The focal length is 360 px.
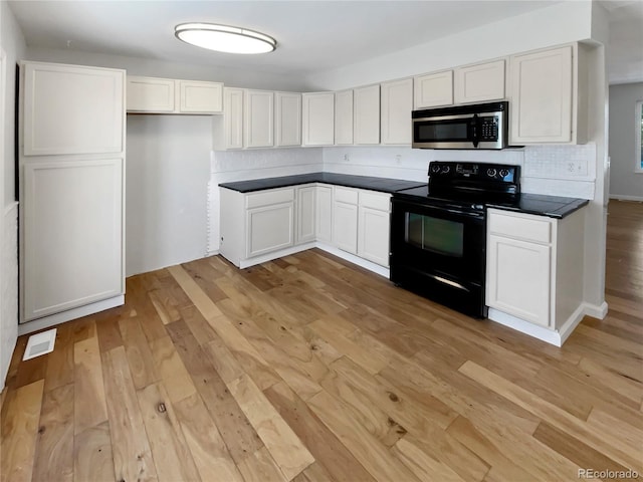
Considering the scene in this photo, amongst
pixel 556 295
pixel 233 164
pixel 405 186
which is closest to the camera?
pixel 556 295

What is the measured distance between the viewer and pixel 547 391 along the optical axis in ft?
6.86

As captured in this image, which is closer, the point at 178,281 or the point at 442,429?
the point at 442,429

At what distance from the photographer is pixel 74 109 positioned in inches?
106

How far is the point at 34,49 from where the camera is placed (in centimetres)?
332

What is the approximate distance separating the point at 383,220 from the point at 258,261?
1.58m

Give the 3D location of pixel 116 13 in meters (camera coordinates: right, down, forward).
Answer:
(-1.47, -1.63, 2.59)

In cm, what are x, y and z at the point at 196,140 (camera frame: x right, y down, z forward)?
(-148, -119, 429)

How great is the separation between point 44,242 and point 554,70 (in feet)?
12.8

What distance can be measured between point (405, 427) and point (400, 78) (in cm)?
325

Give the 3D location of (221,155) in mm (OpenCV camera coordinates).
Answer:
(-1234, -1060, 4473)

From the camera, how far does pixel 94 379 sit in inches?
88.1

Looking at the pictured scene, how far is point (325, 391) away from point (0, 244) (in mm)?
2005

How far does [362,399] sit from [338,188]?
2.72 metres

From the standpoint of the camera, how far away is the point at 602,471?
62.1 inches

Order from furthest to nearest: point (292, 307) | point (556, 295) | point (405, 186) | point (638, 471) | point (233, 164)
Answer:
point (233, 164), point (405, 186), point (292, 307), point (556, 295), point (638, 471)

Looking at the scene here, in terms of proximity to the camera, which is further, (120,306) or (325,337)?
(120,306)

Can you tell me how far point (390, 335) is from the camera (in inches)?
107

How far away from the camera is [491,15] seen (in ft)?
9.30

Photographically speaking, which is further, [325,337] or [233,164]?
[233,164]

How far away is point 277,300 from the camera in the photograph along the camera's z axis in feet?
11.0

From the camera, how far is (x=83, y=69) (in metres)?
2.70

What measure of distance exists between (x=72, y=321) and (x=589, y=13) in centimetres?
447
